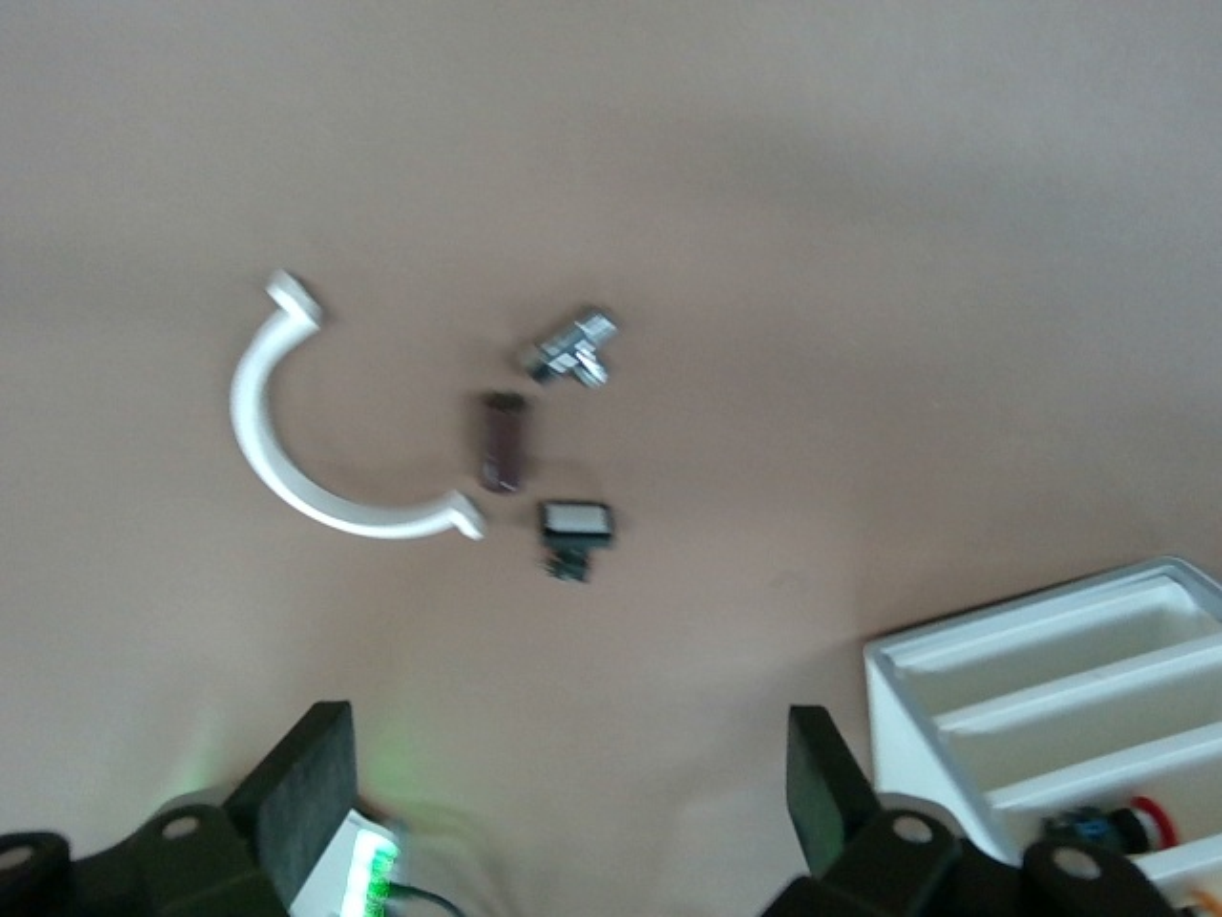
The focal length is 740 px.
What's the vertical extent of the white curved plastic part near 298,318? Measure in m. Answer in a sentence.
I'd say 0.019 metres.

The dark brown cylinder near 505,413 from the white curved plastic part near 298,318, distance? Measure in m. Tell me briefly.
approx 0.130 metres

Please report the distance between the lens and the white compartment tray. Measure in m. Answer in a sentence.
I'd say 0.564 metres.

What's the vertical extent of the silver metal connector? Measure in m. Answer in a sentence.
Its top is 0.018 metres up.

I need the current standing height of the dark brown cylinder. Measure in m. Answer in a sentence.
I'd say 0.023 metres.

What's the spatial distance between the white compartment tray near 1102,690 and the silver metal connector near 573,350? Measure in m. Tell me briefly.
Roughly 0.481 metres.

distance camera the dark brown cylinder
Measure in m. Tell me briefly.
Looks like 0.464 metres.

